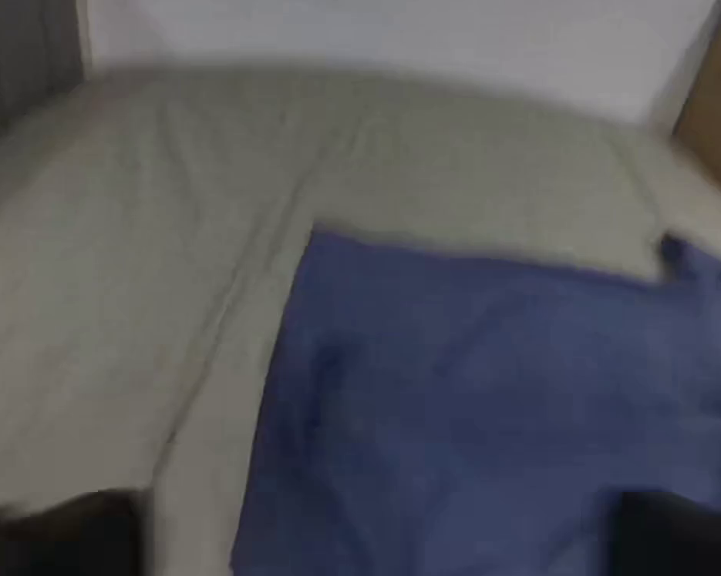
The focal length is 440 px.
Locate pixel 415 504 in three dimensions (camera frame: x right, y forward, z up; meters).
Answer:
(0.033, 0.247, -0.133)

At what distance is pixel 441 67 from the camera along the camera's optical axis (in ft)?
3.00

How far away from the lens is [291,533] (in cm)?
22.7

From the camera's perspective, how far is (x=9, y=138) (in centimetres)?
56.1

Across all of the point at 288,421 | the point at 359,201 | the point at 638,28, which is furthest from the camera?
the point at 638,28

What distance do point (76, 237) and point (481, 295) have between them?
0.41 metres

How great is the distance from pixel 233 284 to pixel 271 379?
10.4cm

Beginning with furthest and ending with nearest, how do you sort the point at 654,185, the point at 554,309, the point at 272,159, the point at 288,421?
the point at 654,185, the point at 272,159, the point at 554,309, the point at 288,421

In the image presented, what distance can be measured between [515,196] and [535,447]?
353mm

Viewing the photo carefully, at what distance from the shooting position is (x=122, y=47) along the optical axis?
860 mm

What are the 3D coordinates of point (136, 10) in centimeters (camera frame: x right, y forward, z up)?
(-52.1, 80.1, 64.3)

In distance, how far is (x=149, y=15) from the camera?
814mm

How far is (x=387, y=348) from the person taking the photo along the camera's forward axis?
0.34 meters

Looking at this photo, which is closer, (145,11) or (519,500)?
(519,500)

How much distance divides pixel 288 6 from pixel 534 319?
0.84m

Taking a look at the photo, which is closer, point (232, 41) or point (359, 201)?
point (359, 201)

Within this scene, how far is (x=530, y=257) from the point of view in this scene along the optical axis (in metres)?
0.44

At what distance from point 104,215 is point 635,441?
55.3cm

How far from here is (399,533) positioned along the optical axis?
0.23 m

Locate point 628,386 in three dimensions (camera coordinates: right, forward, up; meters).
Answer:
(0.233, 0.329, -0.085)

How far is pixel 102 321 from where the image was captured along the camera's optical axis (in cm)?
32.3

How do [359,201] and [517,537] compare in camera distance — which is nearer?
[517,537]

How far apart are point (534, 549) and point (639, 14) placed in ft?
3.68
